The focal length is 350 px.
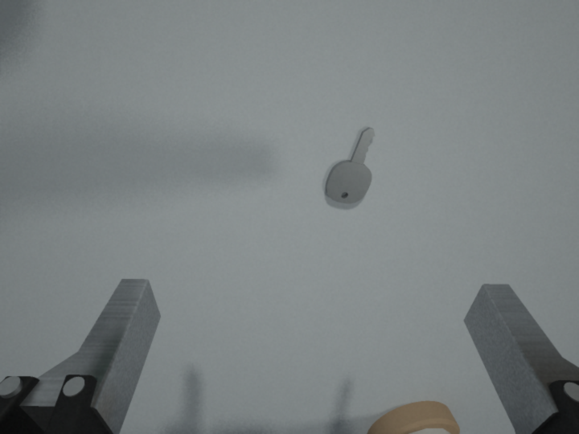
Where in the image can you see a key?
(351, 174)

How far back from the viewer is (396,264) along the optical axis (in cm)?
23.8

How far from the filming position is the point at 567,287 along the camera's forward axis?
284 mm

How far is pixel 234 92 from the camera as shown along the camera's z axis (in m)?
0.163

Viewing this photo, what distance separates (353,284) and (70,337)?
185 mm

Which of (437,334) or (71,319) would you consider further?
(437,334)

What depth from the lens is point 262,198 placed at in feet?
0.639

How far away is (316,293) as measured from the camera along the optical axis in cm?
23.9

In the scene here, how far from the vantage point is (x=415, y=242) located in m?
0.231

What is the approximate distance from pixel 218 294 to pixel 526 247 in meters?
0.218

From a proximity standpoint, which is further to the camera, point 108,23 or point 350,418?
point 350,418

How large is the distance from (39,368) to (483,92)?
1.035 ft

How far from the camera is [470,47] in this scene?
0.562 feet

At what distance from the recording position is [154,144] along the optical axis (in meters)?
0.169

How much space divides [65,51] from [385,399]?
34.6 cm

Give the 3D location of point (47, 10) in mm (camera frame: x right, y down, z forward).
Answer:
(-94, -80, 136)

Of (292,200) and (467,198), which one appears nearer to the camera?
(292,200)

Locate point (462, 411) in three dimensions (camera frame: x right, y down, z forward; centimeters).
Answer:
(17.7, 19.9, 36.1)
